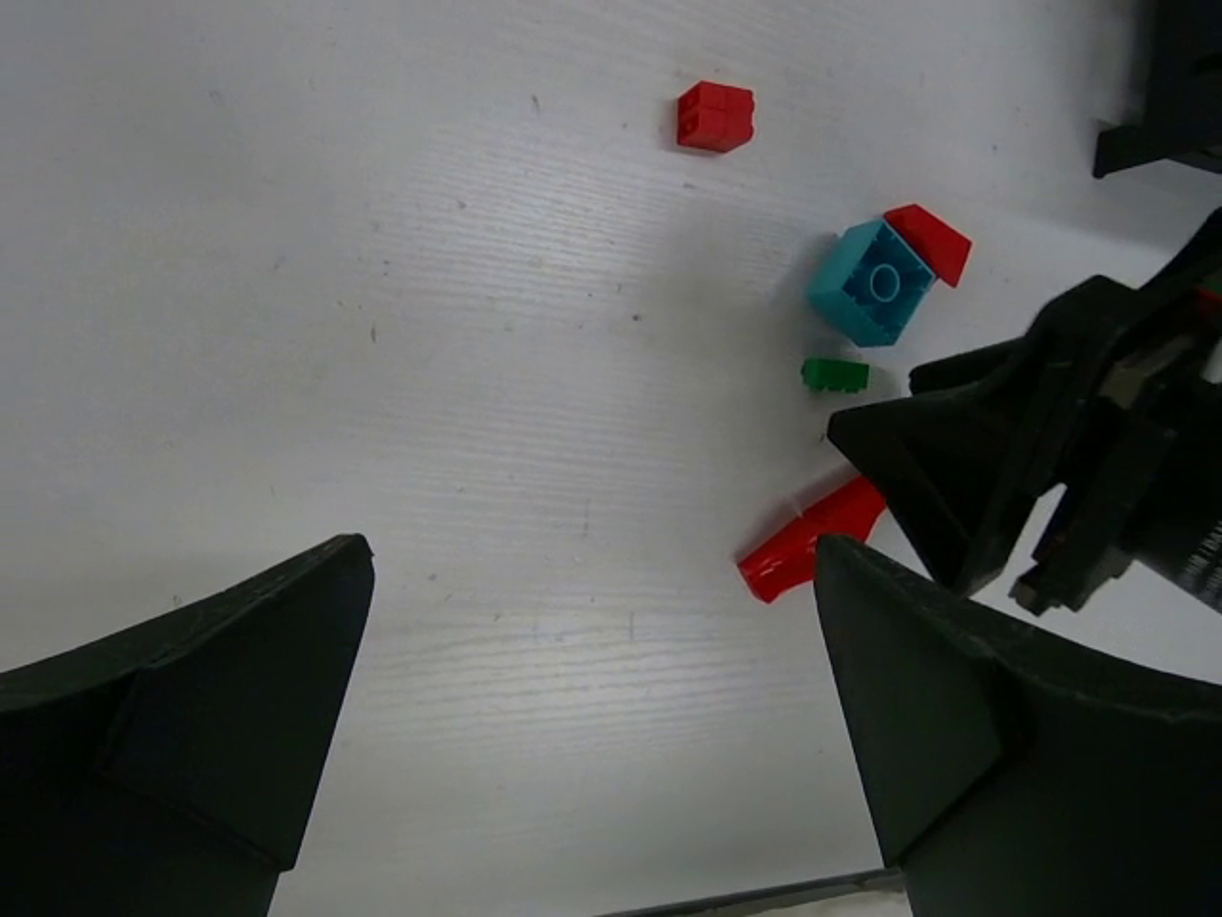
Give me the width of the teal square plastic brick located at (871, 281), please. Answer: About 3.5 cm.
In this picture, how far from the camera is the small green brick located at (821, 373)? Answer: About 27.4 cm.
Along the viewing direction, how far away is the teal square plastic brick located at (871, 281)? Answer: About 26.7 cm.
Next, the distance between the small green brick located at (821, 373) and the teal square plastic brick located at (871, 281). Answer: About 3.7 cm.
